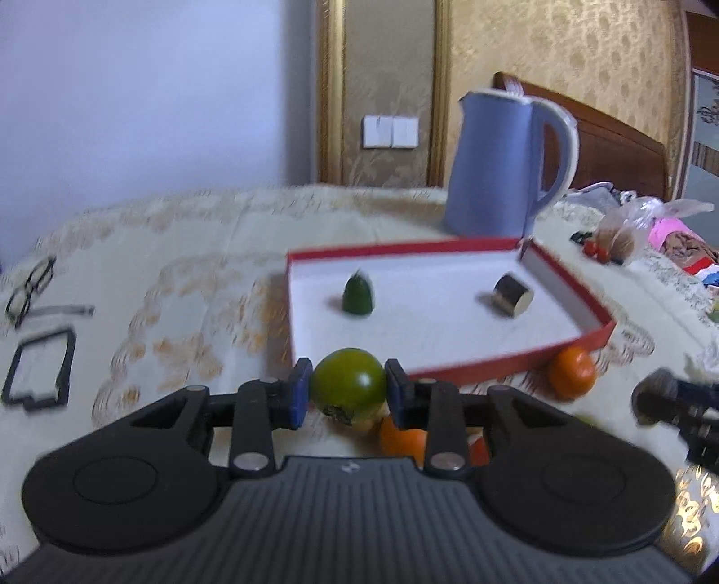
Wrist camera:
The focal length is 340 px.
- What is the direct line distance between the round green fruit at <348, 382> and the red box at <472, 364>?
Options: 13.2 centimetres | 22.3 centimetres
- 13.2 centimetres
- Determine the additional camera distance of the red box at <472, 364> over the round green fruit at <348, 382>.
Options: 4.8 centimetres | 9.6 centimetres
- 9.6 centimetres
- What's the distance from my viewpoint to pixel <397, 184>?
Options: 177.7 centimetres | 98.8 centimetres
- 98.8 centimetres
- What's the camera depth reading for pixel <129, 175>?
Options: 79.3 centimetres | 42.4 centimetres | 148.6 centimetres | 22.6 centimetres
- 79.3 centimetres
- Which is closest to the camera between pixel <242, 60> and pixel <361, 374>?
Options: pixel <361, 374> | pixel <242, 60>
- pixel <361, 374>
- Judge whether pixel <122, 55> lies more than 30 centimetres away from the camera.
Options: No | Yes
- Yes
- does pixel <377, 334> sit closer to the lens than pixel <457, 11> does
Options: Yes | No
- Yes
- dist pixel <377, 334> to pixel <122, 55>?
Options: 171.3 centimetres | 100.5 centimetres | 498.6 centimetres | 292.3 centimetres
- 100.5 centimetres
